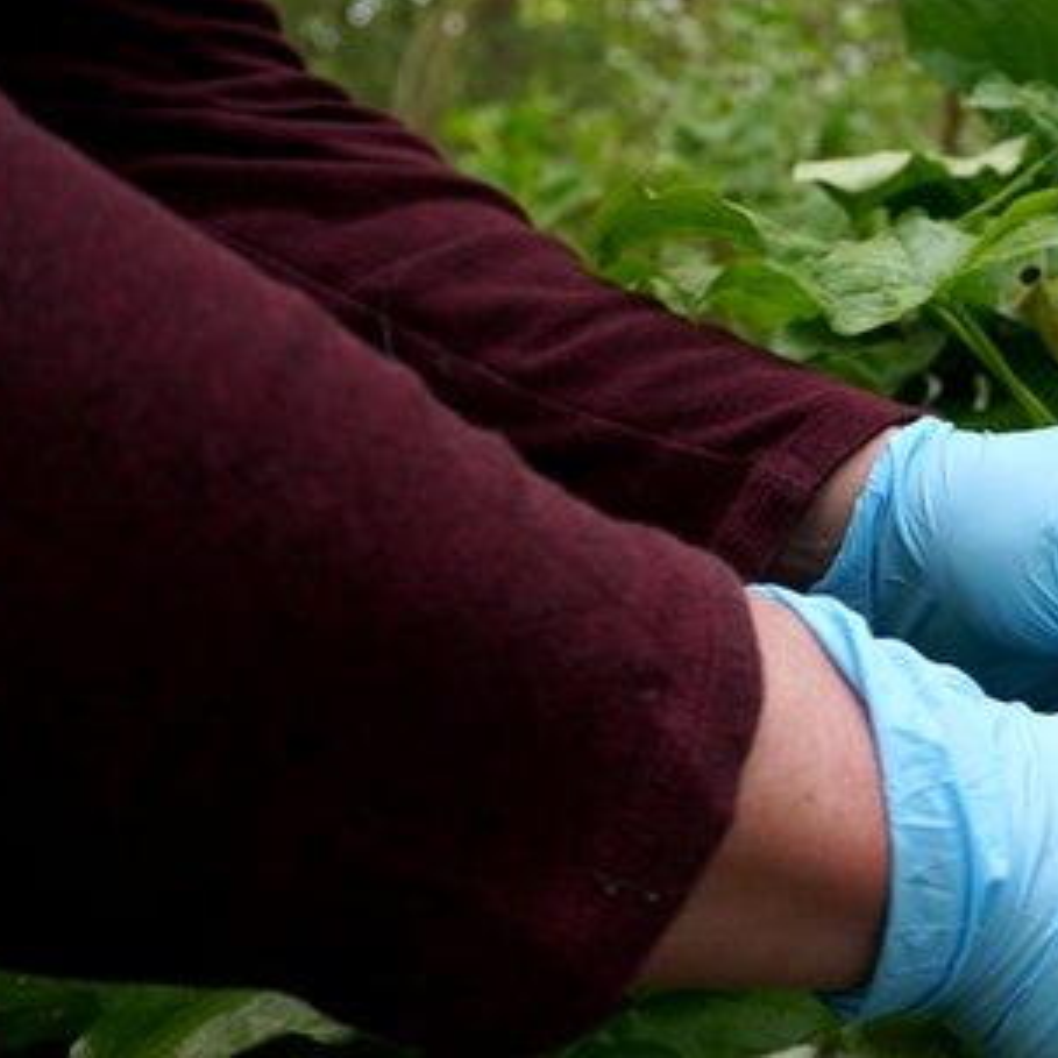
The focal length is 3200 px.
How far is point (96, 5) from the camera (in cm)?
93.0
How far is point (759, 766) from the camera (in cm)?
72.5
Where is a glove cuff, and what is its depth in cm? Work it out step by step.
Position in the image: (916, 808)
Edge pixels: (895, 640), (937, 1007)
Apparent span = √((937 − 895)² + (1007 − 640)²) = 369 px
Real span ≈ 8.8 cm
Depth = focal length × real span ÷ apparent span = 3200 × 8.8 ÷ 369 = 76.3 cm
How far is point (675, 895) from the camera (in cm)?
70.1
